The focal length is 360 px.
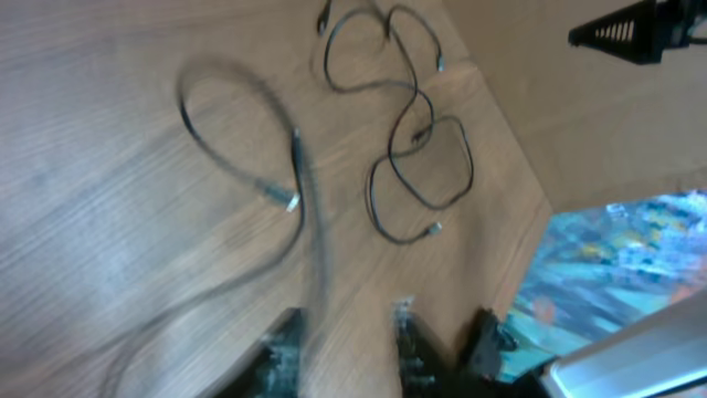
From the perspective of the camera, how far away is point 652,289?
85.3 centimetres

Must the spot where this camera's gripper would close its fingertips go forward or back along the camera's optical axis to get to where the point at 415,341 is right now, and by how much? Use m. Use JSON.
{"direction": "back", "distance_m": 0.021}

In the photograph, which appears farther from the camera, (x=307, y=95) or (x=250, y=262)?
(x=307, y=95)

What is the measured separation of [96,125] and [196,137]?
87 mm

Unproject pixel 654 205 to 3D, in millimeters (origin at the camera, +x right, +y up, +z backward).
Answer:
(632, -11, -747)

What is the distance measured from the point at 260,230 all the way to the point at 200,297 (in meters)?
0.09

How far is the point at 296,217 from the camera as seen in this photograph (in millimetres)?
432

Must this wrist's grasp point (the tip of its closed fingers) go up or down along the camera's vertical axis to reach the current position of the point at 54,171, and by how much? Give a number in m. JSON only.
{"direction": "up", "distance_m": 0.057}

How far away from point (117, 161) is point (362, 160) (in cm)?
30.0

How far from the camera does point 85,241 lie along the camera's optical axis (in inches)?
11.88

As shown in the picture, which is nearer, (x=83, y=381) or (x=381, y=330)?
(x=83, y=381)

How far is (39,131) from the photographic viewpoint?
0.30 m

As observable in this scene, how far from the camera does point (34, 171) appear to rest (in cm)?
29.2

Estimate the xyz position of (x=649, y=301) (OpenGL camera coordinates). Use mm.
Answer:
(724, -249, -873)

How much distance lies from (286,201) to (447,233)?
29.8 cm

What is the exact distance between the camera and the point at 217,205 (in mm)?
377

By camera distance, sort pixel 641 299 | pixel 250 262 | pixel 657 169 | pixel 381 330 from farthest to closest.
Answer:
pixel 641 299 → pixel 657 169 → pixel 381 330 → pixel 250 262

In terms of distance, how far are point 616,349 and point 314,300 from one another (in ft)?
1.02

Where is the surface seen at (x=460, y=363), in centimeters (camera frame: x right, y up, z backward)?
(16.0, -24.8, -54.2)

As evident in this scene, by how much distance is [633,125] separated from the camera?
2.251 feet

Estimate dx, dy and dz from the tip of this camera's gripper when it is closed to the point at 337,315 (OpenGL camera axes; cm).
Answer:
(-2.0, -10.7, -34.0)

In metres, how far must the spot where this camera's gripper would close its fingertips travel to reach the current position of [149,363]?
0.30

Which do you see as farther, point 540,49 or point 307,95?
point 540,49

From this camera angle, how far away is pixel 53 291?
0.926 feet

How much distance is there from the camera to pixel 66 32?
1.079 feet

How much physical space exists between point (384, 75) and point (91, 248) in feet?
1.54

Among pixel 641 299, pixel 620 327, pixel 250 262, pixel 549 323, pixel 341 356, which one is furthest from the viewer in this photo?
pixel 549 323
